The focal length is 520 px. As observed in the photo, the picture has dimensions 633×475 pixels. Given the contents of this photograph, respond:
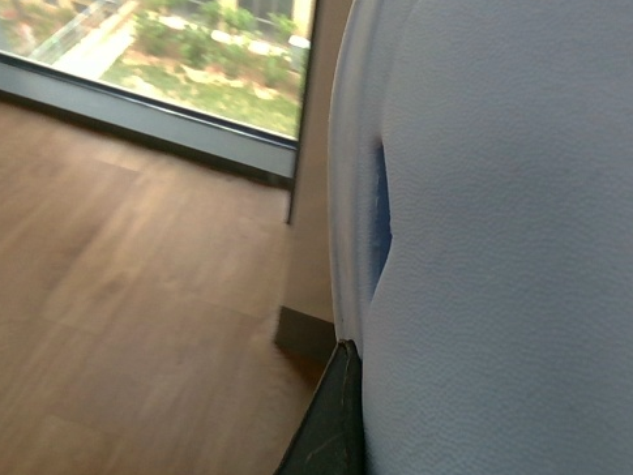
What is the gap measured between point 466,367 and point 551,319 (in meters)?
0.012

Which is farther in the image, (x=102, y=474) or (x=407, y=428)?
(x=102, y=474)

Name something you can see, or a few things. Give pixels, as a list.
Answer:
- floor-level window (153, 3)

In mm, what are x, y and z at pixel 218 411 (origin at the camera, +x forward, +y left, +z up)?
(691, 131, -233)

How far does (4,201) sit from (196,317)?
39.8 cm

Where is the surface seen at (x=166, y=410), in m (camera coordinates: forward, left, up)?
(0.683, 0.198, -0.229)

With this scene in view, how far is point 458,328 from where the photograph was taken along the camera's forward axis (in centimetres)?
6.6

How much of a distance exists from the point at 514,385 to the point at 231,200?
3.003ft

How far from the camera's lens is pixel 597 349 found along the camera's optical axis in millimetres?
61

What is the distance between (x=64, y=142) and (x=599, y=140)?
106.8 centimetres

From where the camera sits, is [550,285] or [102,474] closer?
[550,285]

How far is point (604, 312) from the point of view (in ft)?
0.200

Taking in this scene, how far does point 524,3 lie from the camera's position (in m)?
0.068

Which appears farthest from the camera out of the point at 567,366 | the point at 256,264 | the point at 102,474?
the point at 256,264

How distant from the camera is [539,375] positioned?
6.2cm

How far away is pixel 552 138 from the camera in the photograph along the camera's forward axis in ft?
0.209

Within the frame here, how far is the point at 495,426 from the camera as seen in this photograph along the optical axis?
0.206 ft

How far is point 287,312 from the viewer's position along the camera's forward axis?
77.6cm
